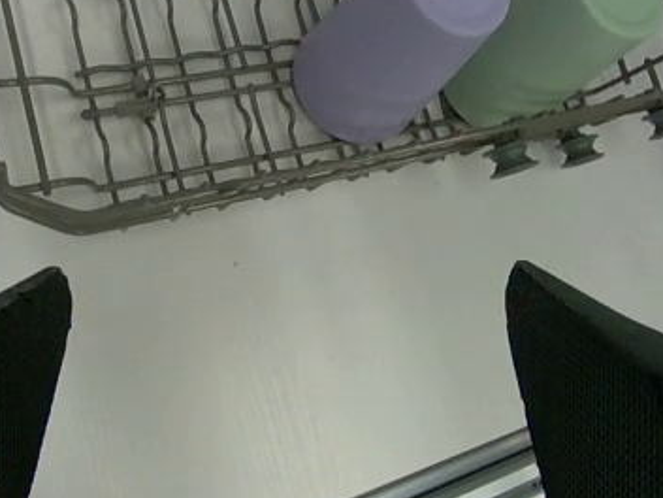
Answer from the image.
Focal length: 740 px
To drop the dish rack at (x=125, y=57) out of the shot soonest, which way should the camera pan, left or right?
right
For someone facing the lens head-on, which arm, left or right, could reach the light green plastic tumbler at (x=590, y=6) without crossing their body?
left
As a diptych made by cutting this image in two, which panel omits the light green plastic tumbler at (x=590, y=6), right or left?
left
